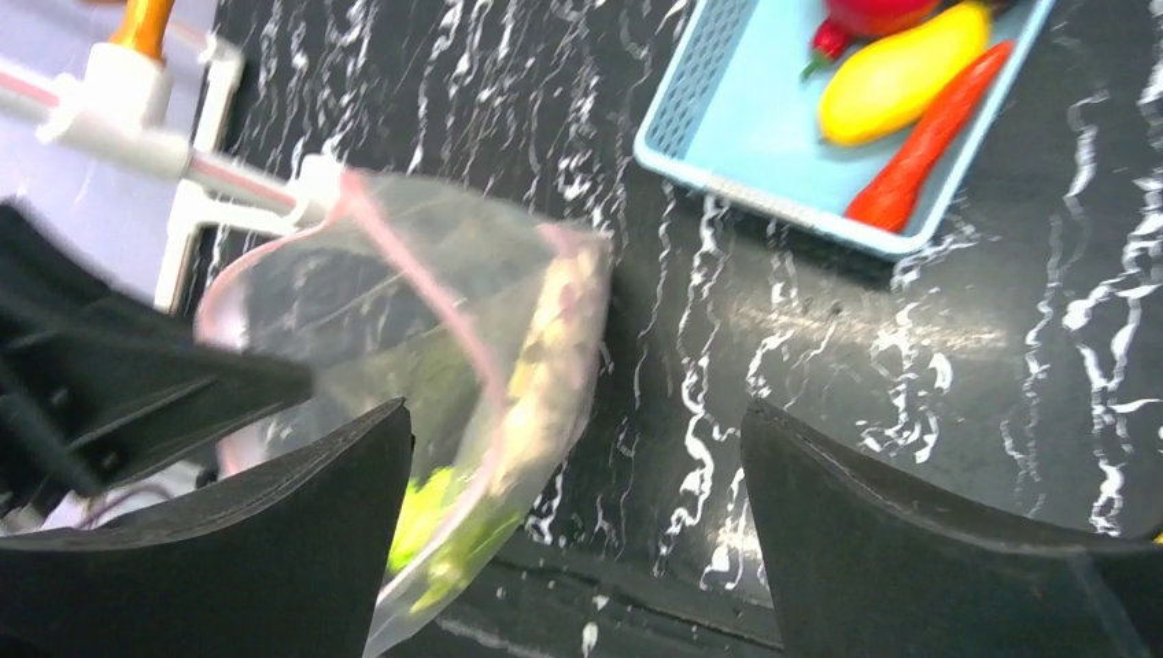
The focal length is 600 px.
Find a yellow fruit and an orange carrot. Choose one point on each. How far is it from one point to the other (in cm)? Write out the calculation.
Yellow fruit: at (882, 89), depth ≈ 41.1 cm
Orange carrot: at (882, 206), depth ≈ 41.2 cm
Gap across the image ≈ 8.1 cm
Depth gap = 41.2 - 41.1 = 0.1 cm
Straight-line distance = sqrt(gap across the image^2 + depth gap^2) = sqrt(8.1^2 + 0.1^2) = 8.1 cm
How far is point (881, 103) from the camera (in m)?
0.413
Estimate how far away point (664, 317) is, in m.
0.504
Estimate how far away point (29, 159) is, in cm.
66.2
